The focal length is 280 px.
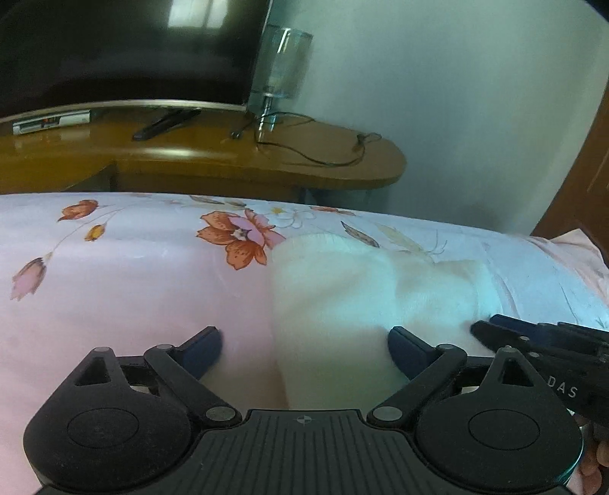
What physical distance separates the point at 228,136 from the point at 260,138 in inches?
2.92

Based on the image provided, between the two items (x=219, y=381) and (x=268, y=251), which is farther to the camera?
(x=268, y=251)

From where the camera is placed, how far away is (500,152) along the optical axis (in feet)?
3.315

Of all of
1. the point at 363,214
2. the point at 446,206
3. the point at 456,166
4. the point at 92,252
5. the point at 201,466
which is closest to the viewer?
the point at 201,466

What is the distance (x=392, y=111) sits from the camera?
85.0cm

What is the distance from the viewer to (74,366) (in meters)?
0.103

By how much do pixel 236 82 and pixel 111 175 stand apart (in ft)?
1.049

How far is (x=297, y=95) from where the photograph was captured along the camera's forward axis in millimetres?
770

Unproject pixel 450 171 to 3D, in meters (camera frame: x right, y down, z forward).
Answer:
(0.613, -0.392, 1.052)

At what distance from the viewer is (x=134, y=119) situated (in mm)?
525

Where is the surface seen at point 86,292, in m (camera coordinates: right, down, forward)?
(-0.132, 0.017, 0.135)

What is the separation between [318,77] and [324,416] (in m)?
0.908

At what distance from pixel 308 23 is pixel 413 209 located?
0.852 m

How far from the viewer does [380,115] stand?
856 mm

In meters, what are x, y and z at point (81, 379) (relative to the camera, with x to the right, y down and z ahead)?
(-0.072, 0.037, 0.065)

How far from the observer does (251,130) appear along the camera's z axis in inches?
24.18

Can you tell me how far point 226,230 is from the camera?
216mm

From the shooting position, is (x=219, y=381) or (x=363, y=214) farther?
(x=363, y=214)

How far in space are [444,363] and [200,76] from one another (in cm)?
64.1

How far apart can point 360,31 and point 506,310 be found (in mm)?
852

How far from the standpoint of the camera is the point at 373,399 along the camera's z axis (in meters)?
0.126

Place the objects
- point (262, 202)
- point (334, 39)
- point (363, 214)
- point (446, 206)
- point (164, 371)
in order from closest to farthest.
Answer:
point (164, 371) → point (262, 202) → point (363, 214) → point (334, 39) → point (446, 206)

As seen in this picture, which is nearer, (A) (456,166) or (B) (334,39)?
(B) (334,39)
